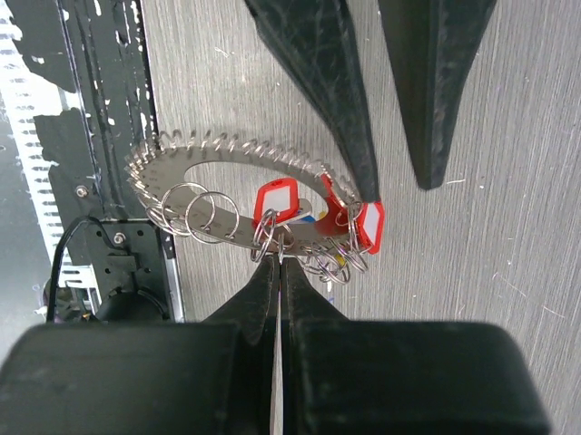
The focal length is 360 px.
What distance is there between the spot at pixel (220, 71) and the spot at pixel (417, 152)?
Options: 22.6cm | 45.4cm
22.6cm
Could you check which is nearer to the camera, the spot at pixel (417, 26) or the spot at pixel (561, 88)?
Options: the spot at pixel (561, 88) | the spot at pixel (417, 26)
the spot at pixel (417, 26)
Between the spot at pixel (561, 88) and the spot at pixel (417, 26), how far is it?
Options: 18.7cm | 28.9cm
28.9cm
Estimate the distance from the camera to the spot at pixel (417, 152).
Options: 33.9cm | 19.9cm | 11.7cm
11.7cm
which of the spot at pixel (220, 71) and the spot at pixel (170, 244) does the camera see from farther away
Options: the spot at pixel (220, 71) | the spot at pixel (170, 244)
the spot at pixel (170, 244)
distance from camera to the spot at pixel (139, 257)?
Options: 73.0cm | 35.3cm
35.3cm
